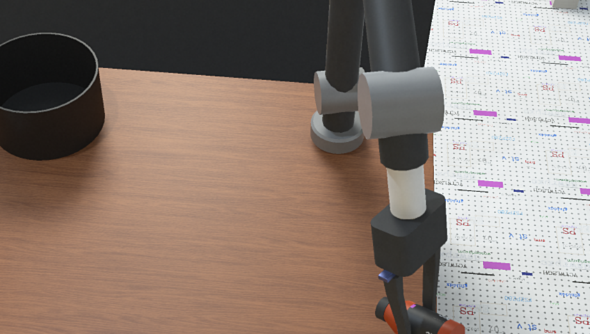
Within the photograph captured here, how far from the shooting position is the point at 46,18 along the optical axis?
6.597ft

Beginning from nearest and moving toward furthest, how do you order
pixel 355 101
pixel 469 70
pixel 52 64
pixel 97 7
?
pixel 355 101 → pixel 52 64 → pixel 97 7 → pixel 469 70

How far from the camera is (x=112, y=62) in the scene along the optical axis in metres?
2.090

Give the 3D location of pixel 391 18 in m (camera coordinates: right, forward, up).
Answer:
(0.105, 1.014, 0.162)

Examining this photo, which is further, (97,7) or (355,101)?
(97,7)

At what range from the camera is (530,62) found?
2.733 metres

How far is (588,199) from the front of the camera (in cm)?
237.7

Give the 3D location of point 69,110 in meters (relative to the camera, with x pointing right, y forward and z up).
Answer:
(-0.366, 1.507, 0.092)

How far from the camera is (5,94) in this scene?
64.84 inches

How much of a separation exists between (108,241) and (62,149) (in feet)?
0.669

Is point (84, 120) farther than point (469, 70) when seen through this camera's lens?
No

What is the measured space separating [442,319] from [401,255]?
0.141 m

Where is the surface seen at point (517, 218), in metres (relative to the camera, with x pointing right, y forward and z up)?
(0.559, 2.328, -0.130)

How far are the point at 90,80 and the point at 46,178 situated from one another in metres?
0.211

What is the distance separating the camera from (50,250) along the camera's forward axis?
4.725ft

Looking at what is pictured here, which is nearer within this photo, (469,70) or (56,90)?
(56,90)

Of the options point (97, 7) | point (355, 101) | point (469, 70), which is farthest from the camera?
point (469, 70)

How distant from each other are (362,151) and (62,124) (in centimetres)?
50.3

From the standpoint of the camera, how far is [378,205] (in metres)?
1.516

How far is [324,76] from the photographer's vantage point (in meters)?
1.516

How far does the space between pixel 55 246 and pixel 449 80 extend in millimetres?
1520

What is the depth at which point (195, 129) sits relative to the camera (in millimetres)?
1624

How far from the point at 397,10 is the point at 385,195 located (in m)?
0.558
